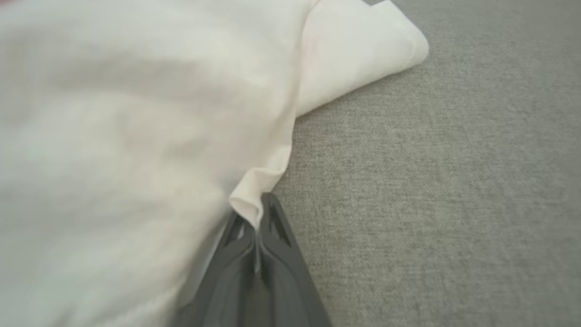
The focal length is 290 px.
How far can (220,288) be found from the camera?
0.06 m

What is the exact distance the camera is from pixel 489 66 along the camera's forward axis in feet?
0.49

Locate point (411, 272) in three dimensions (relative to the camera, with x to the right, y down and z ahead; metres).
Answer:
(0.035, 0.032, 0.087)

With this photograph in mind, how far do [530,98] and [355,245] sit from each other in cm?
11.5

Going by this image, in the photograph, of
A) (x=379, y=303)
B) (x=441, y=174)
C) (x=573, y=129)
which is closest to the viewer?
(x=379, y=303)

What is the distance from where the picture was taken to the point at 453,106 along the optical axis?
0.424ft

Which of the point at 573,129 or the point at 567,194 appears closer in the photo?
the point at 567,194

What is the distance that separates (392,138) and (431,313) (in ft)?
0.20

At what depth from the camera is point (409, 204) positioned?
99mm

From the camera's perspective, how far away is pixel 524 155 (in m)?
0.12

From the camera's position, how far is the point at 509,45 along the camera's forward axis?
0.539 ft

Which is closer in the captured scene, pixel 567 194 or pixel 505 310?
pixel 505 310

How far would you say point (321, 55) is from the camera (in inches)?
4.72

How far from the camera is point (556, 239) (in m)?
0.10

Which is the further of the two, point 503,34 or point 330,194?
point 503,34

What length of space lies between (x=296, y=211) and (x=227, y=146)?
0.104 feet

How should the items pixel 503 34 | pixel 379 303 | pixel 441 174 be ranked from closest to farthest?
1. pixel 379 303
2. pixel 441 174
3. pixel 503 34

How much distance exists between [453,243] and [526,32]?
0.16 meters

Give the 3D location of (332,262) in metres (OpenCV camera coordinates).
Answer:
(0.012, 0.029, 0.086)

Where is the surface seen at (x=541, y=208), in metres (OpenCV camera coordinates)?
(0.086, 0.016, 0.103)

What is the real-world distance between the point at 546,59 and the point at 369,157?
13.0 centimetres

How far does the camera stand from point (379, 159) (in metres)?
0.11

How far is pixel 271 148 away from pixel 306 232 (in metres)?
0.03
